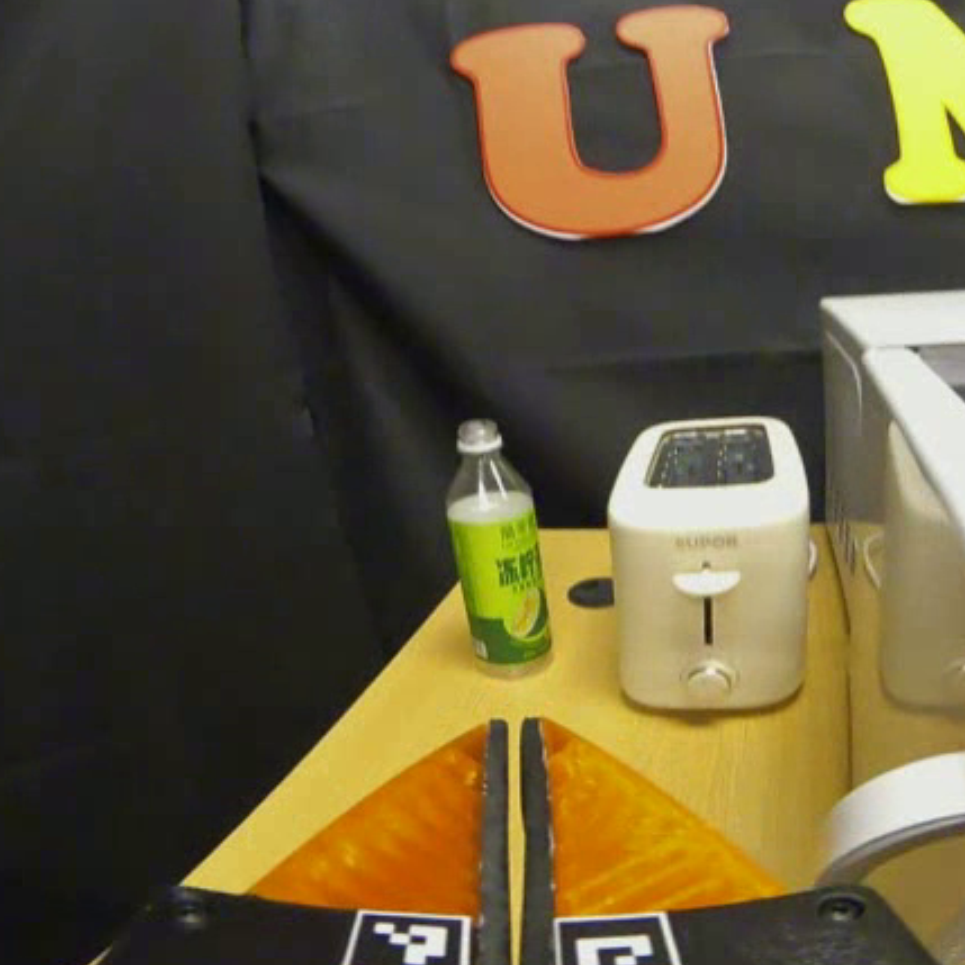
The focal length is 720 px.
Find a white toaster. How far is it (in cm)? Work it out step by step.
Pixel: (709, 516)
Endpoints: (614, 569), (810, 560)
Span in the image = sqrt((810 - 614)^2 + (569 - 560)^2) = 196 px
Physical span ≈ 11.3 cm
Depth = focal length * physical span / span in the image = 720 * 11.3 / 196 = 41.5 cm
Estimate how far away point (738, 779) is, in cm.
34.4
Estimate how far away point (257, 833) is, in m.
0.31
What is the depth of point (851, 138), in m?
0.68
